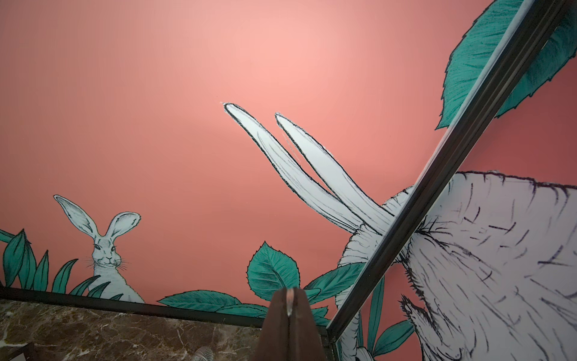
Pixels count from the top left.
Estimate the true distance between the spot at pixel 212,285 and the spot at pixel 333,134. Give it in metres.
0.499 metres
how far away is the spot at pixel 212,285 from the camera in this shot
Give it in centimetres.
57.2 centimetres
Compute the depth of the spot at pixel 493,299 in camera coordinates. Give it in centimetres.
29.4 centimetres
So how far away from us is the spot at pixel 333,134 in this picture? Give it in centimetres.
39.6 centimetres
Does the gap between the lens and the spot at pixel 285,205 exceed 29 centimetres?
Yes
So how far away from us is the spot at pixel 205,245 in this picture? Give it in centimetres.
50.8 centimetres
